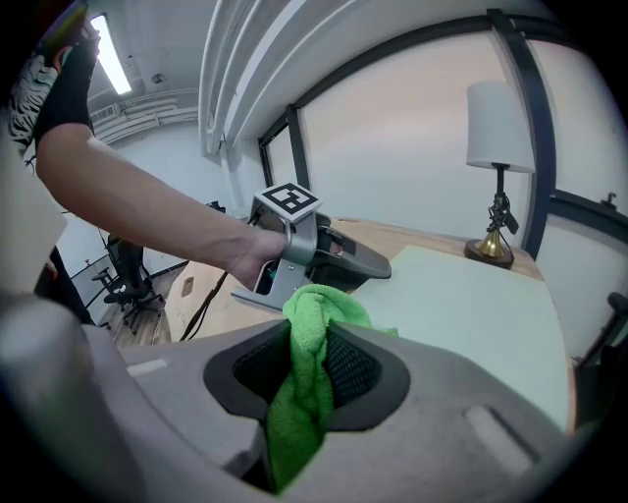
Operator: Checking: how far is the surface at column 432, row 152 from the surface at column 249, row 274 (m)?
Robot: 0.953 meters
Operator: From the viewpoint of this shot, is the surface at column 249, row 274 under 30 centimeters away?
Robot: yes
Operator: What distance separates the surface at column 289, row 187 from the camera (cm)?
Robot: 18.8 centimeters
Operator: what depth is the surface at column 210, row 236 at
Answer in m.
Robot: 0.133 meters
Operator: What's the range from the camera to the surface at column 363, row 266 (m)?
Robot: 0.163 meters
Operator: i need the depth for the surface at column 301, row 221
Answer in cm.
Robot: 15.2 centimeters
